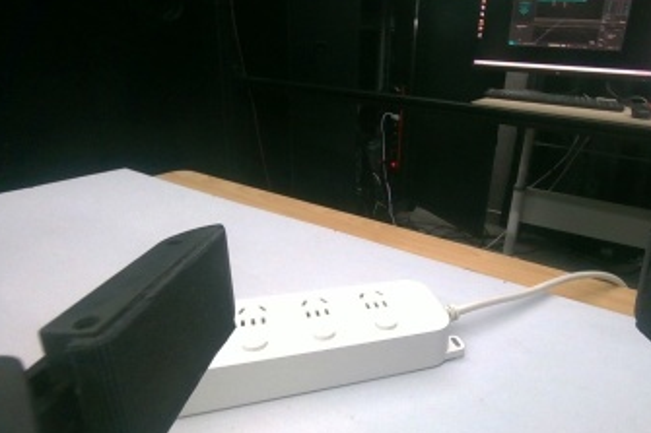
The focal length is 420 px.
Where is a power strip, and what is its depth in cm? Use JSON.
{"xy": [319, 340], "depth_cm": 26.3}
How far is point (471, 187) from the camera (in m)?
2.170
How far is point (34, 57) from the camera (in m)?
1.076
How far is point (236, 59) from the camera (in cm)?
155.4
